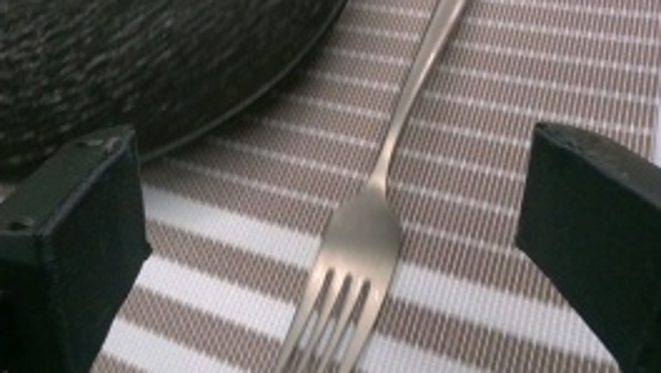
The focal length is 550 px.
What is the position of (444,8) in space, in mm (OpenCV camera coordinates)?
(42, -66, 204)

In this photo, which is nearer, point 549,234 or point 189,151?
point 549,234

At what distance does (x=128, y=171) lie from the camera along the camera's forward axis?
9.3 centimetres

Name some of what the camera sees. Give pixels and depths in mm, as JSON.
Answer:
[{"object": "fork", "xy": [379, 209], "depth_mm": 171}]

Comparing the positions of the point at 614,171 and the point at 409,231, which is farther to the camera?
the point at 409,231

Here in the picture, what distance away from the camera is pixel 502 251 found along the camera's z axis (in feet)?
0.524

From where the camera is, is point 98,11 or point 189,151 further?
point 98,11

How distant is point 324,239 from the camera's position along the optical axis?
0.169m

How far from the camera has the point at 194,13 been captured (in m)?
0.222

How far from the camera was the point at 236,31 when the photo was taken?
0.686 feet

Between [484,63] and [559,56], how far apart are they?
25mm

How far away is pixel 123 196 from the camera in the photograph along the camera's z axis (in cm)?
9.0

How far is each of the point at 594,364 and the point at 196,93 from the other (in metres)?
0.146

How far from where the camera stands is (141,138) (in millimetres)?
181

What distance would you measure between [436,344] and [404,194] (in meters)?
0.047

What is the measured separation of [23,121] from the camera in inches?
7.91

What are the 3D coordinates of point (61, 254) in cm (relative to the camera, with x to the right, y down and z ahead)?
(-3.6, 0.9, 7.0)

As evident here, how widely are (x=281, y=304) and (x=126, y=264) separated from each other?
0.251 ft
